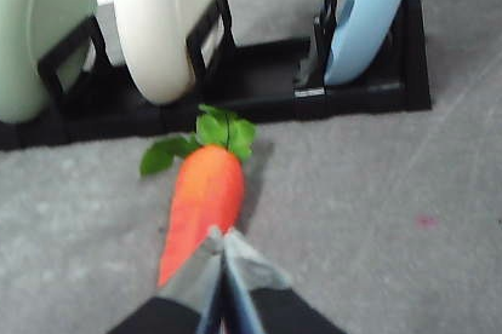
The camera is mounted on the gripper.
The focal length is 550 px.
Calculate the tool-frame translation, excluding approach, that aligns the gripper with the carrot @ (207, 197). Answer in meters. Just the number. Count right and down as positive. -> (-0.009, 0.072)
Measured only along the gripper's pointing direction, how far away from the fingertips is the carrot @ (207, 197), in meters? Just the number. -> 0.165
